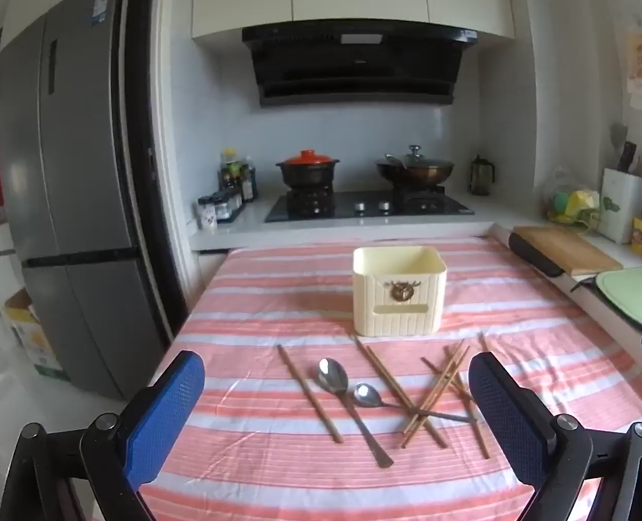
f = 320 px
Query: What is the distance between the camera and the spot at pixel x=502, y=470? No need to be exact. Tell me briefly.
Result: Close to 27 cm.
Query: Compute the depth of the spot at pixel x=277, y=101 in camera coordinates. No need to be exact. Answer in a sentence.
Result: Its depth is about 127 cm.
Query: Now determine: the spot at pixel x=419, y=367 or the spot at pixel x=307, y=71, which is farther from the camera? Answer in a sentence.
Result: The spot at pixel x=307, y=71 is farther.
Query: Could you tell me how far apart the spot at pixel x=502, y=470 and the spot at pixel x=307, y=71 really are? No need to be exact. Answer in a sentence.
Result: That's roughly 140 cm.
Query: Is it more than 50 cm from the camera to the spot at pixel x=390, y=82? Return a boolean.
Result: True
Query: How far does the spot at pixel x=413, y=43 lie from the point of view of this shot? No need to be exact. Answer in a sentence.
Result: The spot at pixel x=413, y=43 sits about 102 cm away.
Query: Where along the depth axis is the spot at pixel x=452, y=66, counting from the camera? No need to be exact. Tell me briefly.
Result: Estimated at 110 cm.
